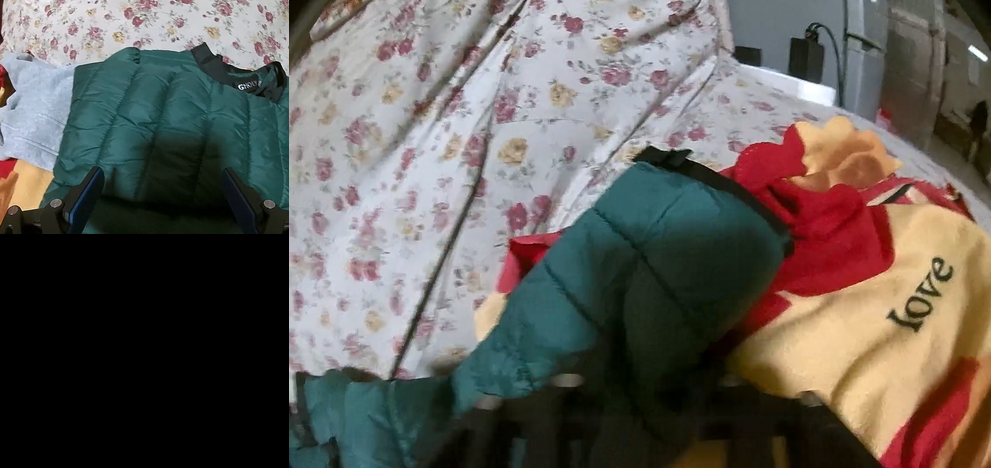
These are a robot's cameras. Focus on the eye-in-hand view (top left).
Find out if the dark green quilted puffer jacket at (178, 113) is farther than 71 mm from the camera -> Yes.
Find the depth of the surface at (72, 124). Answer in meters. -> It's about 0.174 m away.
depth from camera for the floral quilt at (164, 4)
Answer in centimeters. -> 26.1 cm, roughly.
